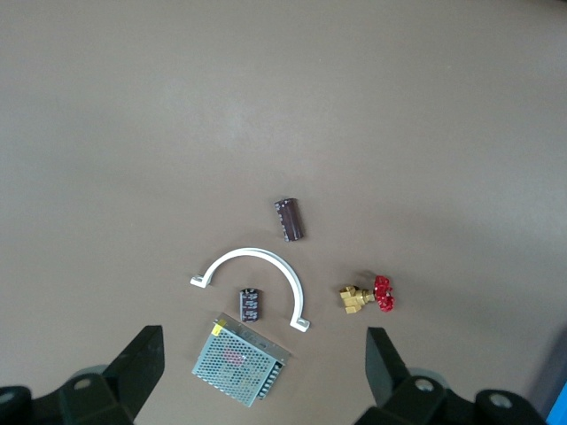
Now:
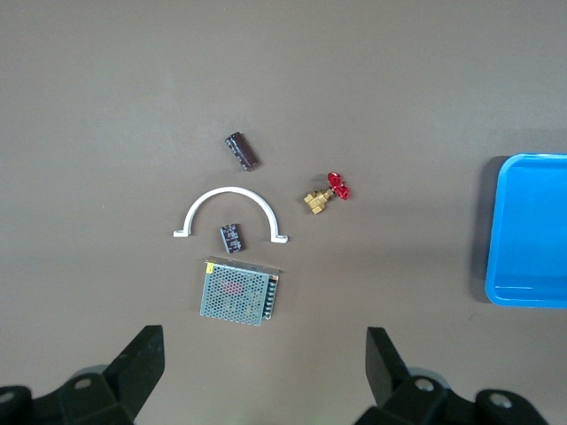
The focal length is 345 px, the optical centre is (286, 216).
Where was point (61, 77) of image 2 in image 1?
[130, 84]
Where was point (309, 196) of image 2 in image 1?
[347, 292]
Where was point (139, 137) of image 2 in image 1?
[188, 168]
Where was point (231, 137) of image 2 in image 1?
[283, 203]
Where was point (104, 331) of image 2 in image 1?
[96, 346]
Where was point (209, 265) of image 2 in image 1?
[217, 327]
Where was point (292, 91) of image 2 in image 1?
[366, 171]
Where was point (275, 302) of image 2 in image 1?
[274, 385]
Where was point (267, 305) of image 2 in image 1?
[265, 386]
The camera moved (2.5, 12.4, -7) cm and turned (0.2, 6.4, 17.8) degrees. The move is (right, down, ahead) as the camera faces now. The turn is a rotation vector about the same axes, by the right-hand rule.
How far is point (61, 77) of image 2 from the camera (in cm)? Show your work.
In image 1: (130, 84)
Lens distortion: small
With the camera's turn undone = (130, 84) rotated by (-0.2, -6.4, -17.8) degrees = (46, 140)
Disparity in y = 140 - 77 = 63 px
Pixels from centre = 140 - 216 = -76 px
Depth = (focal length * move down - pixels from centre * move ahead) / disparity = (345 * 12.4 - (-76) * (-7)) / 63 = (4278 - 532) / 63 = 3746 / 63 = 59.5 cm
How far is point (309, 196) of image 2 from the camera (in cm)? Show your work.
In image 1: (347, 292)
Lens distortion: small
With the camera's turn undone = (347, 292) rotated by (-0.2, -6.4, -17.8) degrees = (329, 276)
Disparity in y = 276 - 196 = 80 px
Pixels from centre = 276 - 216 = 60 px
Depth = (focal length * move down - pixels from centre * move ahead) / disparity = (345 * 12.4 - 60 * (-7)) / 80 = (4278 - (-420)) / 80 = 4698 / 80 = 58.7 cm
